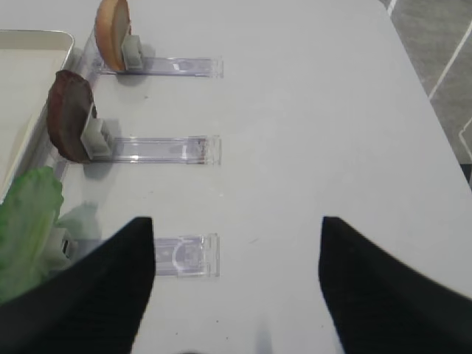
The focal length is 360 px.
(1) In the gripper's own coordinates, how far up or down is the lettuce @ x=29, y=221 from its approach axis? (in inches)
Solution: down by 2.8 inches
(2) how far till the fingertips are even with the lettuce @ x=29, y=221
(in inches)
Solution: 5.2 inches
